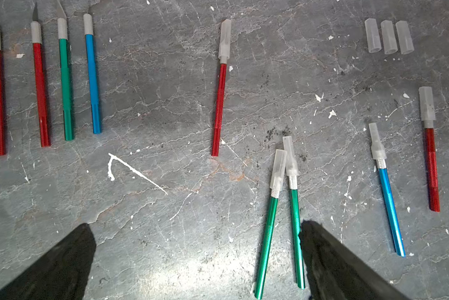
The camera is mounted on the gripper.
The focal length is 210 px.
With respect to the gripper tips, the lateral displacement of the capped red knife near [220, 102] is 0.024 meters right.
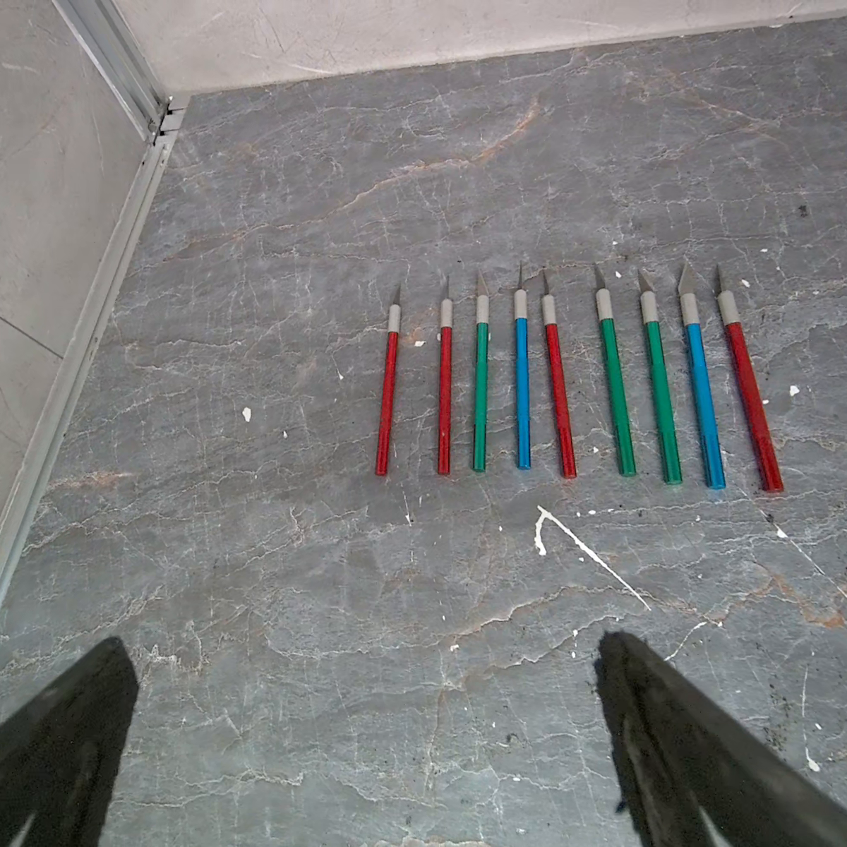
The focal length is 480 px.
With respect to the gripper tips, the lateral displacement of the carving knives near [560, 395] is 0.117 meters right.
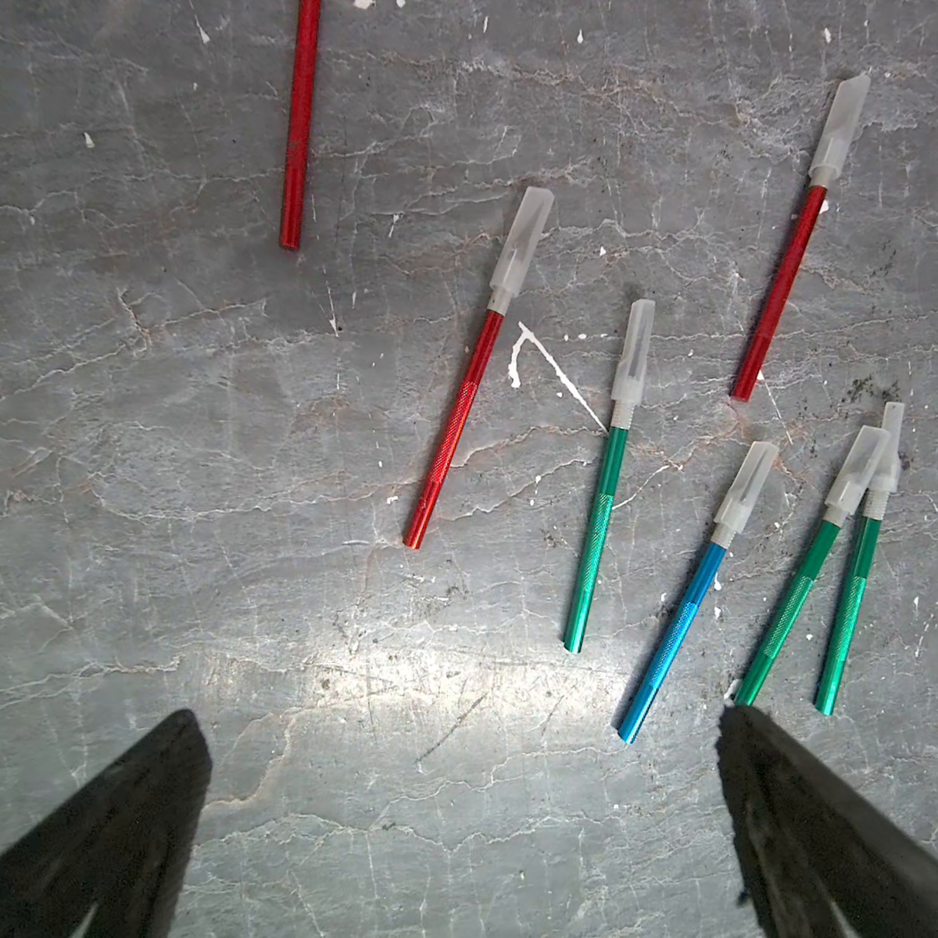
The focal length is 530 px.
With respect to the gripper tips, the lateral displacement of the green knife near [633, 350] is 0.070 meters right.
